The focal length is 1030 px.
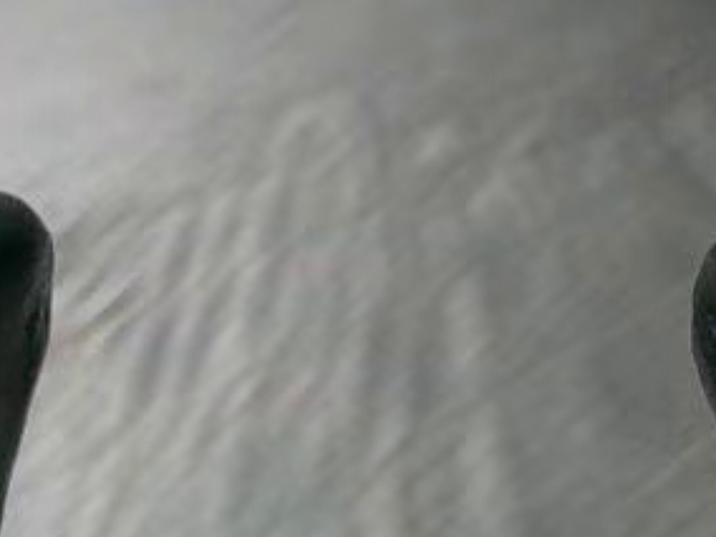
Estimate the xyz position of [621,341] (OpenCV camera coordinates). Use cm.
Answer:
(17.4, 4.8, 69.6)

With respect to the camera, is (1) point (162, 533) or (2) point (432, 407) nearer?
(1) point (162, 533)

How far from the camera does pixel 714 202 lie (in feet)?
2.831

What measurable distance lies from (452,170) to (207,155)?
204 mm

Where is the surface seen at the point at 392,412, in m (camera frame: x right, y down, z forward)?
(0.019, 0.084, 0.614)

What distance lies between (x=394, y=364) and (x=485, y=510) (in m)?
0.123

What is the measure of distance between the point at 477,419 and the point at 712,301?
0.523m

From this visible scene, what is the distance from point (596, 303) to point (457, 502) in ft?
0.746

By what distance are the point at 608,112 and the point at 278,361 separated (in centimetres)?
49.6

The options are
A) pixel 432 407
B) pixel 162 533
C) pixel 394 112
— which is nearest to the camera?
pixel 162 533

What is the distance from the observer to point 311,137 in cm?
88.3

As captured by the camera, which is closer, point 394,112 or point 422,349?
point 422,349

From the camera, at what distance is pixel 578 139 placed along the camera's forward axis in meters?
0.935

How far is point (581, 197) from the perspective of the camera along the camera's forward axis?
0.848 meters

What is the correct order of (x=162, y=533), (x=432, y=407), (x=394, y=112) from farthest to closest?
(x=394, y=112)
(x=432, y=407)
(x=162, y=533)

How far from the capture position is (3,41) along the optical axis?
98.6 cm

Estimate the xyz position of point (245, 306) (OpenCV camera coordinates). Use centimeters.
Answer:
(-7.5, 2.4, 68.3)

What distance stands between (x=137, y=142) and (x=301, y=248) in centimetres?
19.8

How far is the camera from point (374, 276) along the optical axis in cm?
72.6

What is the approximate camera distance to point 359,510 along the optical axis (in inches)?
21.58

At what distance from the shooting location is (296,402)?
611mm

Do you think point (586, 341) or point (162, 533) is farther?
point (586, 341)

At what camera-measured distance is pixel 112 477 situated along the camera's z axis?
1.796 ft
